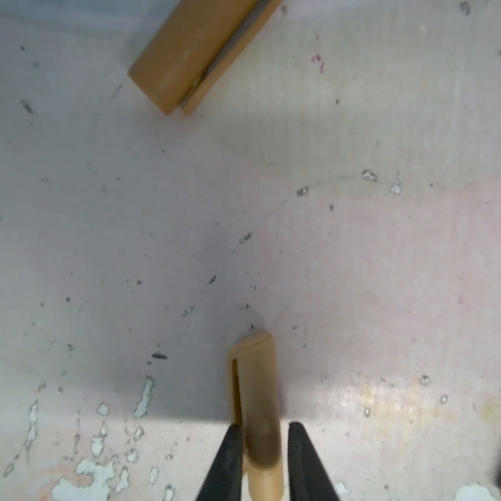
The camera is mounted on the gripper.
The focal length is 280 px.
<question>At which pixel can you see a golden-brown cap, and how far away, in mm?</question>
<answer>(254,377), 91 mm</answer>
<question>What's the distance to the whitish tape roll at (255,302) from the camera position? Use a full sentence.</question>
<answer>I don't see a whitish tape roll.</answer>
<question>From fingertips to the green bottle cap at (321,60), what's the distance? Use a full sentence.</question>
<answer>No green bottle cap in view, so I can't say.</answer>
